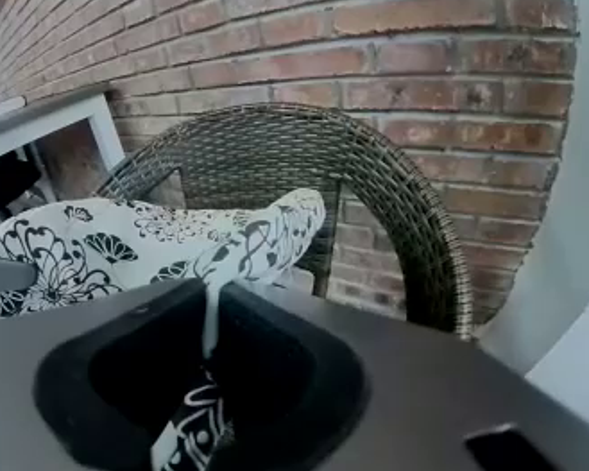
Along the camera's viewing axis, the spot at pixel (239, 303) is 10 centimeters out.
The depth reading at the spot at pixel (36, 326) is 6 centimeters.
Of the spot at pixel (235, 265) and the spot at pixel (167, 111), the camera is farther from the spot at pixel (167, 111).
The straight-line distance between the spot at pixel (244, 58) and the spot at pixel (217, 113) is 12 centimeters.
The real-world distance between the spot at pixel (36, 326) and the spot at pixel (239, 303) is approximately 7 centimeters.
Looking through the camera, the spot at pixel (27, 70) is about 69 centimeters away.
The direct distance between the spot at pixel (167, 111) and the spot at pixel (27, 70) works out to 101 centimeters.
